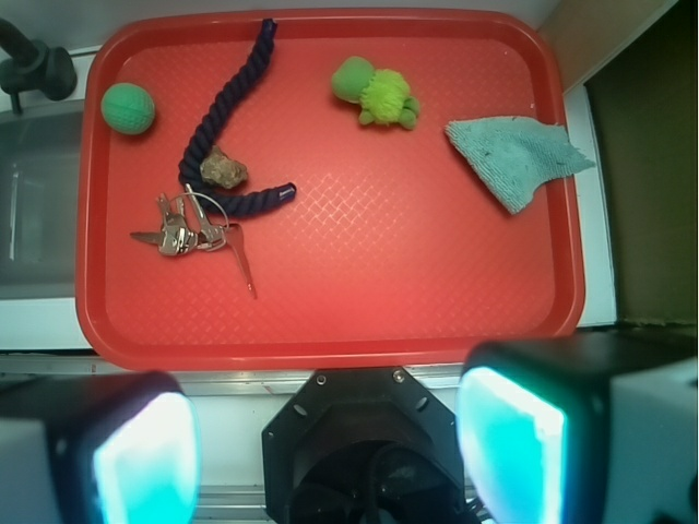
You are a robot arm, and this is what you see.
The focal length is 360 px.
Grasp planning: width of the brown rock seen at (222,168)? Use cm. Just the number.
3.2

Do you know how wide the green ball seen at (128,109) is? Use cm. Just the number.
4.4

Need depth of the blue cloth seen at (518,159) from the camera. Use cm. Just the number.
29.3

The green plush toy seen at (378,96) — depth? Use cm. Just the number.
28.1

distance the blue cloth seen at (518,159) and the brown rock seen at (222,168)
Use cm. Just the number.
24.0

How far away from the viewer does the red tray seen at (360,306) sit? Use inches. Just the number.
11.8

